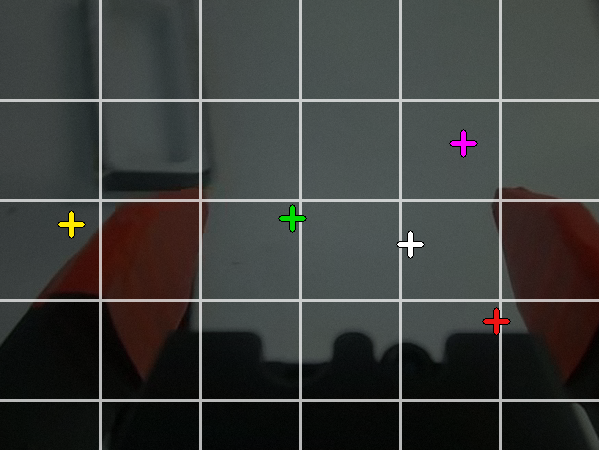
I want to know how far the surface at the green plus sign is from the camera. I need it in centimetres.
Approx. 24.3 cm
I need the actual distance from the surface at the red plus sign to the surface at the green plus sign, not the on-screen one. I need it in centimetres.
Approx. 18.0 cm
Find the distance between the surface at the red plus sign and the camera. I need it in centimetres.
Approx. 29.5 cm
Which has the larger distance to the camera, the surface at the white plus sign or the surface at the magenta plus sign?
The surface at the magenta plus sign
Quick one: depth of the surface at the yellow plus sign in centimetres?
Approx. 19.4 cm
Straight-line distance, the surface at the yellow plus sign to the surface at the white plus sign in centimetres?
Approx. 19.7 cm
